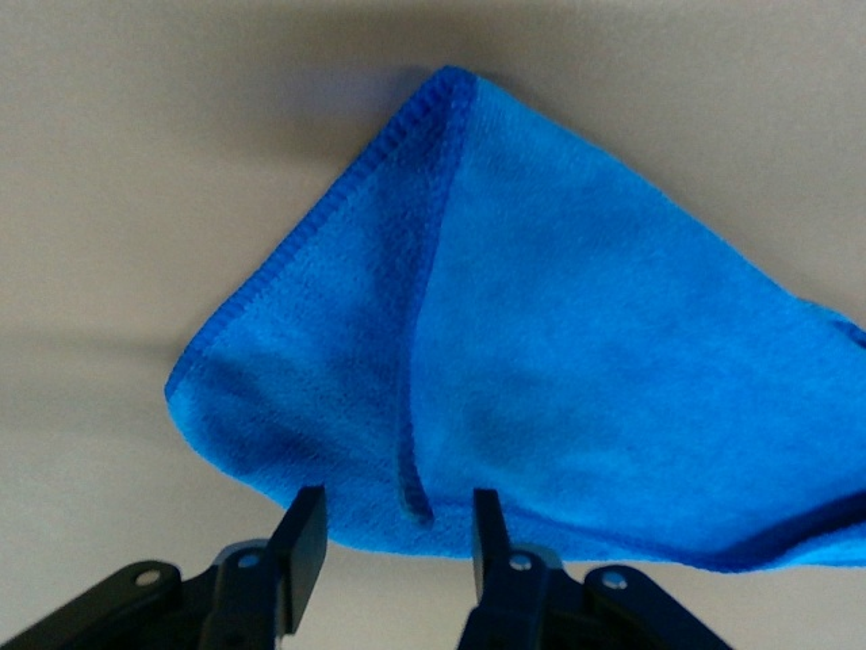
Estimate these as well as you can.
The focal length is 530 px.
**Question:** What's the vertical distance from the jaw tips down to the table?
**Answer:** 3.0 cm

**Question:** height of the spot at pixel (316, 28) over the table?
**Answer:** 0.0 cm

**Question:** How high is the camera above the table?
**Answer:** 13.9 cm

